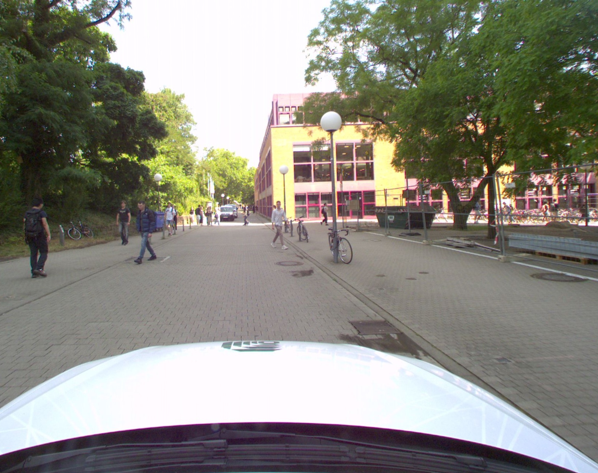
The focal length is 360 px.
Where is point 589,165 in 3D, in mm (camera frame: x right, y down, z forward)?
(4690, -1190, 6570)

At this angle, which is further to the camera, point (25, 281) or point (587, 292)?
point (25, 281)

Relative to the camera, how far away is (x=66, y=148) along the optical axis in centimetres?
1514

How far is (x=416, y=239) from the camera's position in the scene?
1429 centimetres

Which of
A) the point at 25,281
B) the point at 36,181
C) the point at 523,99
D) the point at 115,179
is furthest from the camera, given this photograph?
the point at 115,179

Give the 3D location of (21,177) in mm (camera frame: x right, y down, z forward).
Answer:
(-14337, -2972, 16243)

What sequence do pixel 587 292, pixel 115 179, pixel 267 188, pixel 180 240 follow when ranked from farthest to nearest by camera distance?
1. pixel 267 188
2. pixel 115 179
3. pixel 180 240
4. pixel 587 292

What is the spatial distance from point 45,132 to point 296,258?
1228 centimetres

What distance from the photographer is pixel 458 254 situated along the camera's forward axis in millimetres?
10312

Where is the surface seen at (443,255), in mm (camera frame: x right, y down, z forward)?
(3749, 457, 10273)

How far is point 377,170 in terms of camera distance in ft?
116

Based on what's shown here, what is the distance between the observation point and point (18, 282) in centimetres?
689

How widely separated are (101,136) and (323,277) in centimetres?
1566

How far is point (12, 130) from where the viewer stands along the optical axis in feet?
40.1

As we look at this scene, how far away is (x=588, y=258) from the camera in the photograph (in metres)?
8.49

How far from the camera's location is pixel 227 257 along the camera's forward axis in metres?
11.3

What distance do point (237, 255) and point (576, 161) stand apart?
8.50 m

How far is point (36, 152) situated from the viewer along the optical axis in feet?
45.0

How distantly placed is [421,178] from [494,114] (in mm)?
3835

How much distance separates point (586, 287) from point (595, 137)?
3020mm

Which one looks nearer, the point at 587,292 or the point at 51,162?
the point at 587,292

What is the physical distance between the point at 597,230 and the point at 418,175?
16.6m

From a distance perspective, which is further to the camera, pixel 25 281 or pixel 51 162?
pixel 51 162
